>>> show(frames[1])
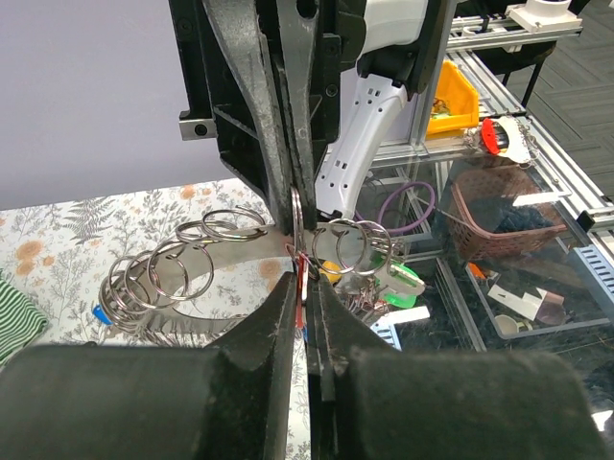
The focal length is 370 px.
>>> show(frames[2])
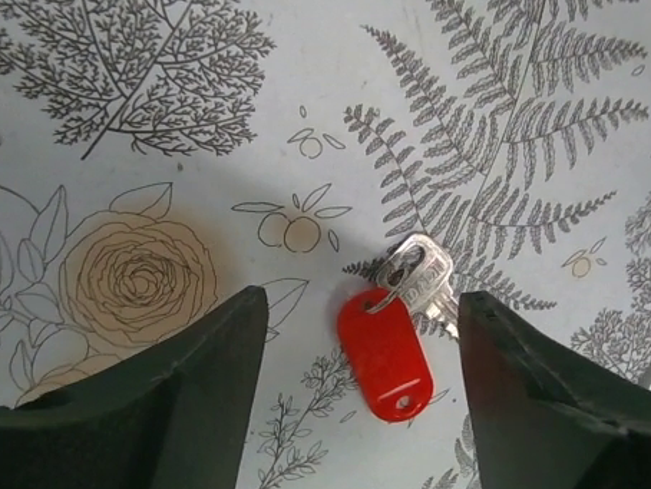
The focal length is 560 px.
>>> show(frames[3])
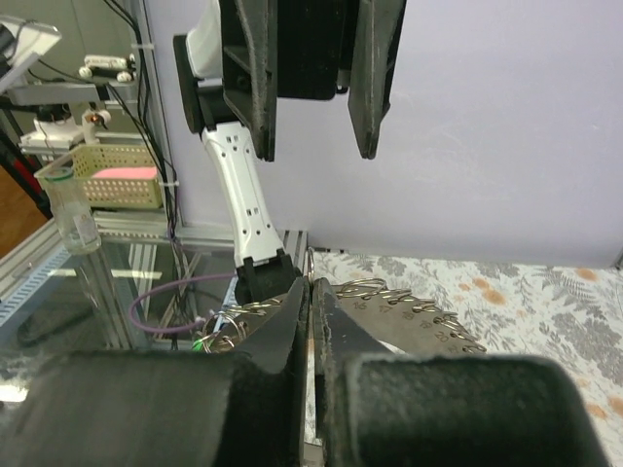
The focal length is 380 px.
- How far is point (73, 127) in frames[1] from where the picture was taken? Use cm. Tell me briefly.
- The depth at point (73, 127) in frames[1] is 68.9 cm.
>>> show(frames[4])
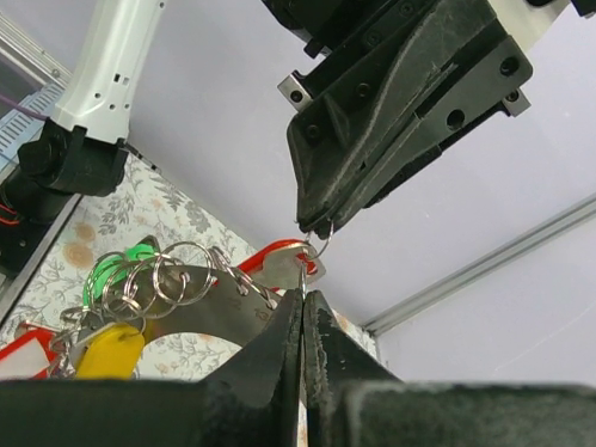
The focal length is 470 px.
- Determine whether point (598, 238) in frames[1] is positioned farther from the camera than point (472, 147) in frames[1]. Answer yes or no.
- No
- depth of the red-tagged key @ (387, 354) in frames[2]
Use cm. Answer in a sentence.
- From the lens, the red-tagged key @ (387, 354) in frames[2] is about 16.9 cm away.
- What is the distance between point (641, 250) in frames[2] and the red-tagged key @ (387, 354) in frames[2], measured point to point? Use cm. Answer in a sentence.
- The 3D distance between point (641, 250) in frames[2] and the red-tagged key @ (387, 354) in frames[2] comes to 10.2 cm.
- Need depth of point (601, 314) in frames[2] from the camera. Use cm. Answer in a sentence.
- As far as I can tell, point (601, 314) in frames[2] is 19.4 cm from the camera.
